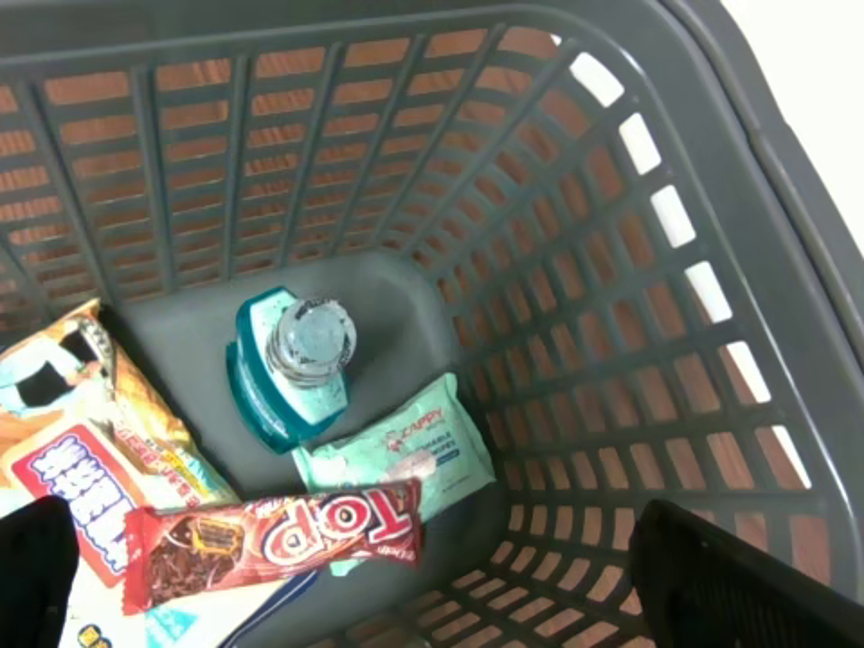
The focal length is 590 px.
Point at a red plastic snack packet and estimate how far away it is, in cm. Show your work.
Location: (251, 542)
Edge pixels: (130, 561), (420, 532)
Size in the image = √((420 − 130)² + (561 − 532)²) = 291 px
Actual size ≈ 16.5 cm
Depth = focal length × actual size / size in the image = 590 × 16.5 / 291 = 33.5 cm
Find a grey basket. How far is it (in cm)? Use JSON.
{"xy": [515, 171], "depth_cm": 31.7}
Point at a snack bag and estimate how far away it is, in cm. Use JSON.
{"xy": [423, 443], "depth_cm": 38.0}
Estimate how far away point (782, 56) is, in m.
0.425
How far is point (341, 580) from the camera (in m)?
0.365
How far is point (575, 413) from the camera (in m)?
0.328
